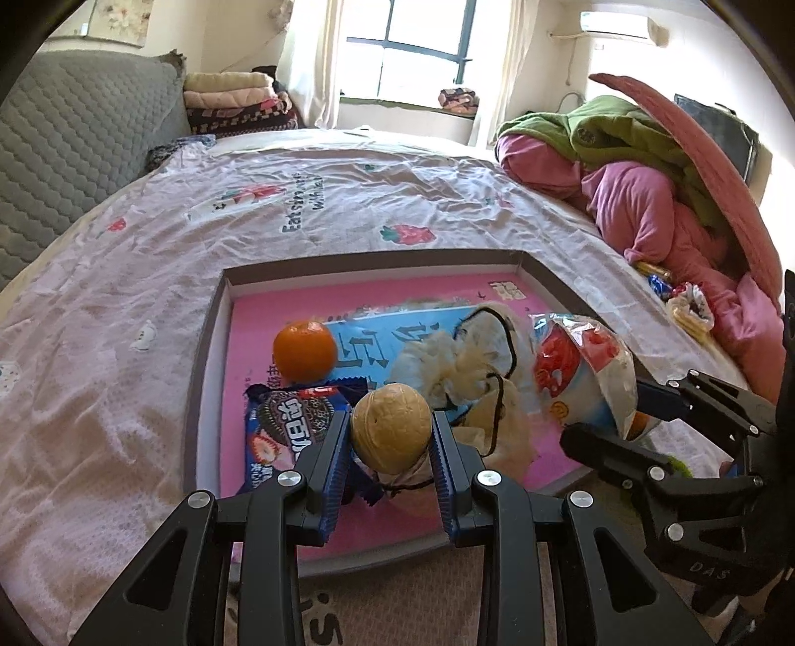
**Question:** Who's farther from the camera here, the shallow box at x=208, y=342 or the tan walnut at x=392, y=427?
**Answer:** the shallow box

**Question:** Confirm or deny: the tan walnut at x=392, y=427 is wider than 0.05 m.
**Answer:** no

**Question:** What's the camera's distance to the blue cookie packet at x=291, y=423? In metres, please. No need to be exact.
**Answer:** 0.14 m

